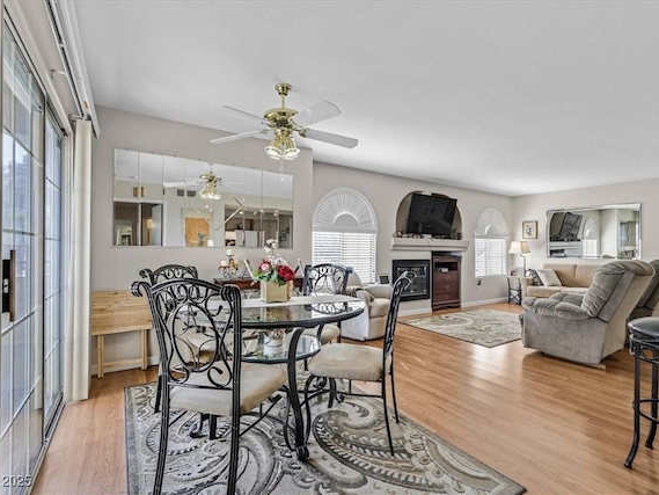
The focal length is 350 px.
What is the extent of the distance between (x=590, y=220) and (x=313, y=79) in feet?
23.4

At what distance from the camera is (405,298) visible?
6513mm

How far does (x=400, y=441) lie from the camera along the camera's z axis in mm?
2217

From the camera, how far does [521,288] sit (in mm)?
7385

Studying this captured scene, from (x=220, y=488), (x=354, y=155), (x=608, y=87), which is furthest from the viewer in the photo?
(x=354, y=155)

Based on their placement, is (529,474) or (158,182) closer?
(529,474)

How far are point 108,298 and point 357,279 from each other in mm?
3212

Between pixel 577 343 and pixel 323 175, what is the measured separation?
3.99m

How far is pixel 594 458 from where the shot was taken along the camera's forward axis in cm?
204

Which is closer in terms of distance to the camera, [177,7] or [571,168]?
[177,7]

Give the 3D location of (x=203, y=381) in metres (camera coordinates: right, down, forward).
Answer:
(-0.67, 0.71, 1.88)

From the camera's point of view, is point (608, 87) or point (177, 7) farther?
point (608, 87)

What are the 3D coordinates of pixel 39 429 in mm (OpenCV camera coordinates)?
(-1703, 1071, 2112)

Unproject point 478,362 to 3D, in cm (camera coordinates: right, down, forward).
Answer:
(162, 124, 378)

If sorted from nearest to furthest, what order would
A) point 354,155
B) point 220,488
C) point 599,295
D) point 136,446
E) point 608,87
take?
point 220,488
point 136,446
point 608,87
point 599,295
point 354,155

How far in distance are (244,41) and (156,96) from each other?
1.33 meters

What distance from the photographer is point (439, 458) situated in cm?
204

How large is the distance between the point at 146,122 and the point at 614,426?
482 centimetres

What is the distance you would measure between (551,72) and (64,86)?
359cm

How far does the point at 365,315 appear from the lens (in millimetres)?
4709

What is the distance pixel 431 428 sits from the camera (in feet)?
7.81

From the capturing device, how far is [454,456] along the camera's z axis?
6.77ft

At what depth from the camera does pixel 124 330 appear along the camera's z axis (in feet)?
11.1
